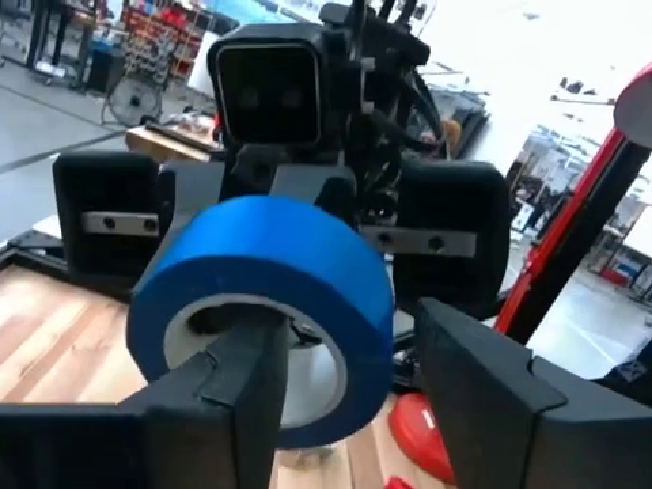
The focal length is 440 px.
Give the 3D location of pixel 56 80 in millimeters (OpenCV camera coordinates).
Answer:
(-3144, -1910, 5014)

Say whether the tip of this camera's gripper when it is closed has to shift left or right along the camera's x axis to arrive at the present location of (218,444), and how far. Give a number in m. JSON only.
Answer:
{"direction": "left", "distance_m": 0.020}

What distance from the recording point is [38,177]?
303.5cm

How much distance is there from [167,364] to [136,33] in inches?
218.94

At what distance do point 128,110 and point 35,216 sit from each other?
2.564 m

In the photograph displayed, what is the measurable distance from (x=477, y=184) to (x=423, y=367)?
9.1cm

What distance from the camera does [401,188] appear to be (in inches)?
6.89

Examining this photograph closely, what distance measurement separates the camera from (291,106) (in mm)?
192

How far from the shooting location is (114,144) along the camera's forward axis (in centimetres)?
422.8

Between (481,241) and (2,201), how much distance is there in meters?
3.111

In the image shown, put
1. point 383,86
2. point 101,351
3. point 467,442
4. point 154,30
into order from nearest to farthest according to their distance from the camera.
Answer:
point 467,442 → point 383,86 → point 101,351 → point 154,30

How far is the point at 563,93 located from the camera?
436.6 centimetres

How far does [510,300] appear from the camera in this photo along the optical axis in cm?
64.6

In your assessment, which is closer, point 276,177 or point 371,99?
point 276,177

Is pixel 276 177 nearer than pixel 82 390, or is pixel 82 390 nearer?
pixel 276 177

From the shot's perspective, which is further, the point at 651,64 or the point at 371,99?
the point at 651,64

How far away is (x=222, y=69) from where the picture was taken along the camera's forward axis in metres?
0.184

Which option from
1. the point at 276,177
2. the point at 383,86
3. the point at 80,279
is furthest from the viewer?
the point at 383,86

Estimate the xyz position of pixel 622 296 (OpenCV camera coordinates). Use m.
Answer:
(3.485, 0.614, 5.215)

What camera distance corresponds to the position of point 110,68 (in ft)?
15.751

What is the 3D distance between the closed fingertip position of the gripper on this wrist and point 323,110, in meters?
0.114

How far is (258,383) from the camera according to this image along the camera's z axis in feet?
0.231

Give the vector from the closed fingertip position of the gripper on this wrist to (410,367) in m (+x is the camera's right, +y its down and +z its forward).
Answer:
(0.142, 0.196, 0.667)

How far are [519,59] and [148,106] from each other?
151.79 inches

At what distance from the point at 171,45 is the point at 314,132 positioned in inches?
206.98

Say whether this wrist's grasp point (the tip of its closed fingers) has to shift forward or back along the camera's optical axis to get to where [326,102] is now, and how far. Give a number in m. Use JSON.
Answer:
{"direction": "forward", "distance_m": 0.080}

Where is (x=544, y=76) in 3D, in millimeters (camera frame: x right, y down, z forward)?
(2145, -1653, 4376)
